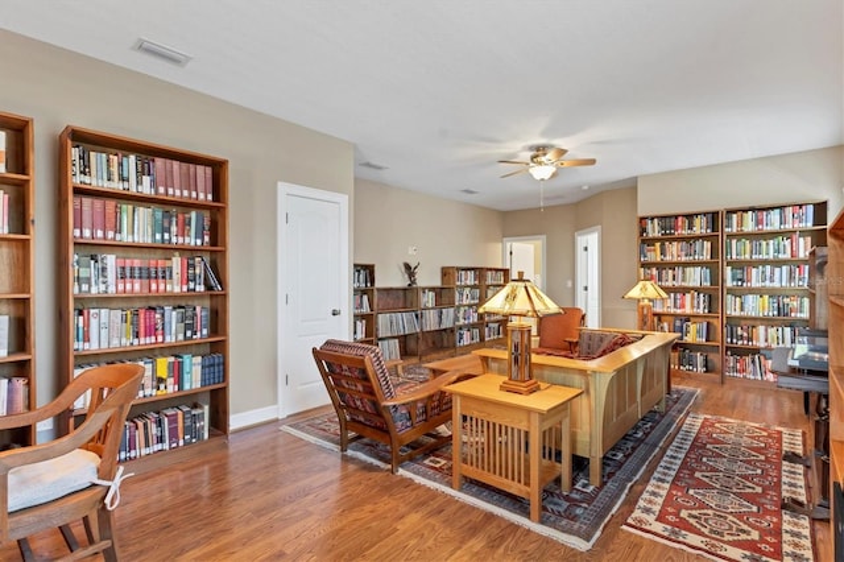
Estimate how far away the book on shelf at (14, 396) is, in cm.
243.9
